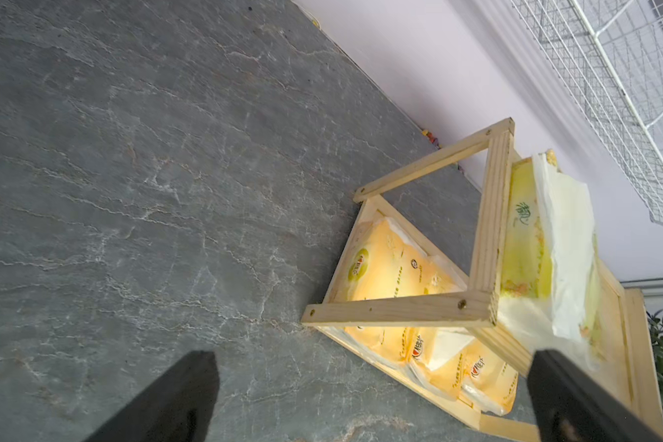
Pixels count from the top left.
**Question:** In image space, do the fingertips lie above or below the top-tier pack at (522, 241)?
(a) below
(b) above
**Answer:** (a) below

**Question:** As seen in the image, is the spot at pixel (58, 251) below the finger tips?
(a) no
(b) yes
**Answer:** (a) no

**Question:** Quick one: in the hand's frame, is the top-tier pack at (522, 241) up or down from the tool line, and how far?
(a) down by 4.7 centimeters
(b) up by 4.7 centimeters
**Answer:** (a) down by 4.7 centimeters

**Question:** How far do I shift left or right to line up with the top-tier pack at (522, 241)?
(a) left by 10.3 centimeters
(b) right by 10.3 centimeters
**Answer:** (b) right by 10.3 centimeters

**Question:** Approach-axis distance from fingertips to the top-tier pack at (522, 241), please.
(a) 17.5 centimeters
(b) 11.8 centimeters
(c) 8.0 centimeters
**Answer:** (b) 11.8 centimeters

